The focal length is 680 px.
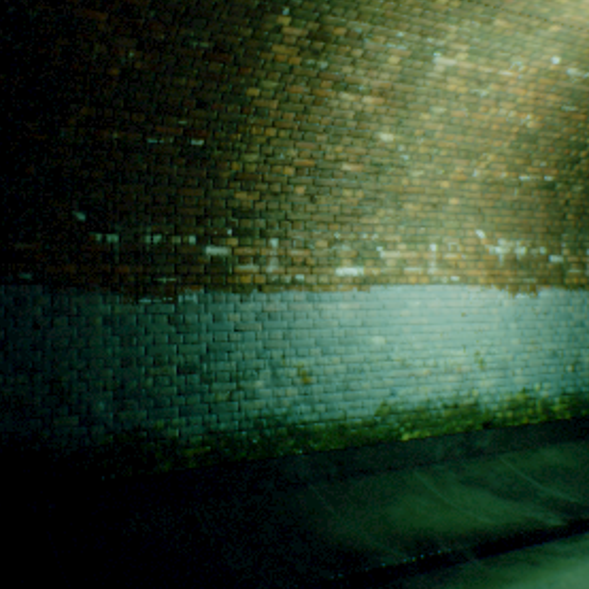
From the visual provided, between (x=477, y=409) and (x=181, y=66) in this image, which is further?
(x=477, y=409)

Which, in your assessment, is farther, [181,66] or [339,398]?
[339,398]

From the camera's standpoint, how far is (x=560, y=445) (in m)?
8.80

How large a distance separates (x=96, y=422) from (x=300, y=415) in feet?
6.94

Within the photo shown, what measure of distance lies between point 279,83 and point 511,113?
3169 millimetres

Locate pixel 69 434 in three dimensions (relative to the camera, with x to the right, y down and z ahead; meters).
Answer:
(-1.92, 1.17, 5.67)

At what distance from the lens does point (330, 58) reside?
644 cm

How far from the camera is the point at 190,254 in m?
6.41

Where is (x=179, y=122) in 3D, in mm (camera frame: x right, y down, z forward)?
(-1076, -1599, 6068)

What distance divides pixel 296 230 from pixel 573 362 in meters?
4.43

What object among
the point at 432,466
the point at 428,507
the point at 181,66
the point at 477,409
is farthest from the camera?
the point at 477,409

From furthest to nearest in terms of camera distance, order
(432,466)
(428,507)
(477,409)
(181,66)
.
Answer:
(477,409) > (432,466) > (428,507) > (181,66)

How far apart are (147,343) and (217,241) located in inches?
47.7

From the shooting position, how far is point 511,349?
348 inches

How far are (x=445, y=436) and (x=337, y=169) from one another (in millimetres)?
3140

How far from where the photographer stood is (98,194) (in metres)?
5.85

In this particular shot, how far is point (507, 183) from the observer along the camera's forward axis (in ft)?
28.7

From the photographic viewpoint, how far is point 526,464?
26.9 feet

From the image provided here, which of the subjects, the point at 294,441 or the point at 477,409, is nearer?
the point at 294,441

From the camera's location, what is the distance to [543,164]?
8973 mm

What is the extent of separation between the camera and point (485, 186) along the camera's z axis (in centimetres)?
857

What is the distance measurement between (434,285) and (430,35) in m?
2.87

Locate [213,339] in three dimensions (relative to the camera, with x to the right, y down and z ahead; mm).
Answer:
(-803, 404, 6518)
